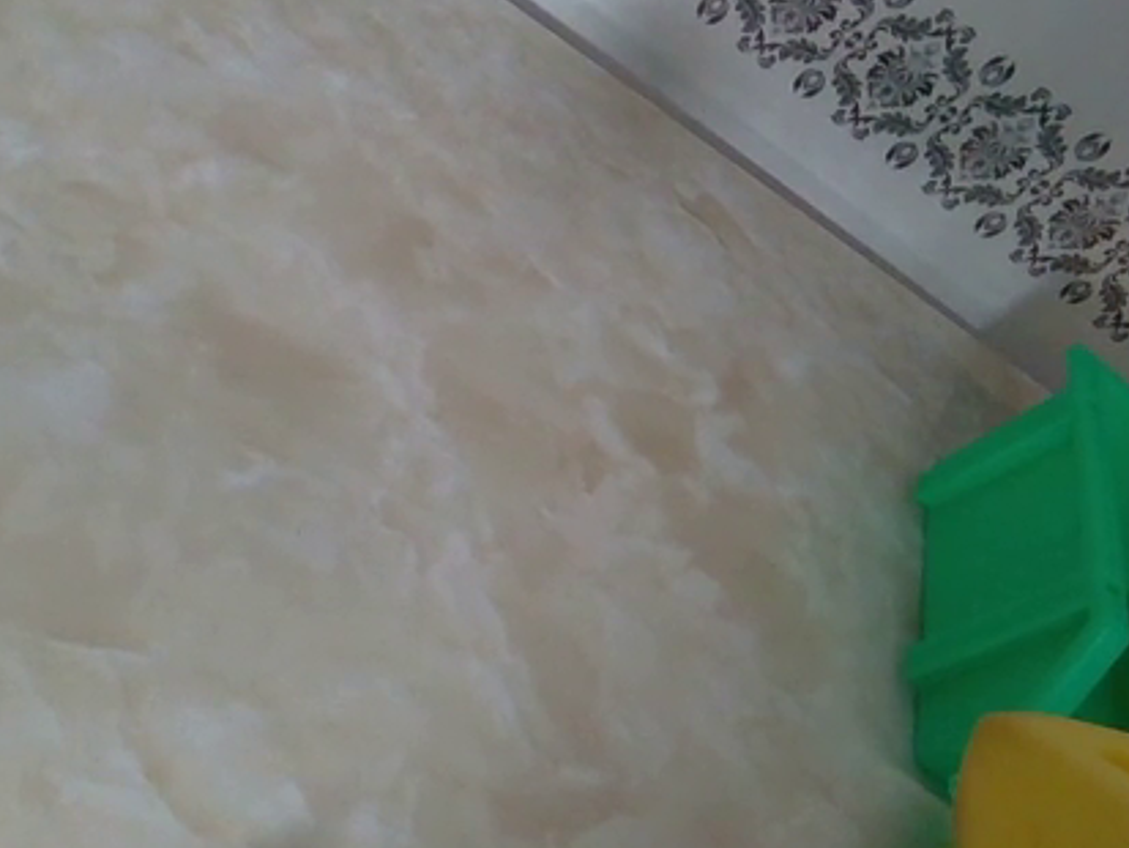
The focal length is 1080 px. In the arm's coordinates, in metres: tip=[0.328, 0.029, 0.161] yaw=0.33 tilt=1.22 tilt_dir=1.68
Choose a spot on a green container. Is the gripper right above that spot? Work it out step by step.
Green container: at (1116, 581)
Going straight down, the gripper lands: below the image
Gap right in the image ≈ 0.278 m
Gap up in the image ≈ 0.128 m
Image right, in the arm's axes = (cos(yaw), sin(yaw)) = (cos(0.33), sin(0.33)) = (0.946, 0.324)
Image up, in the arm's axes = (-sin(yaw), cos(yaw)) = (-0.324, 0.946)
Move = gap right × image right + gap up × image up = 0.278 × (0.946, 0.324) + 0.128 × (-0.324, 0.946) = (0.222, 0.211) m
Goal = tip + move = (0.328, 0.029) + (0.222, 0.211) = (0.550, 0.240) m
Length of the move = √(0.222² + 0.211²) = 0.306 m
Lined up (within 0.02 m)? 0.306 ≥ 0.02, so no
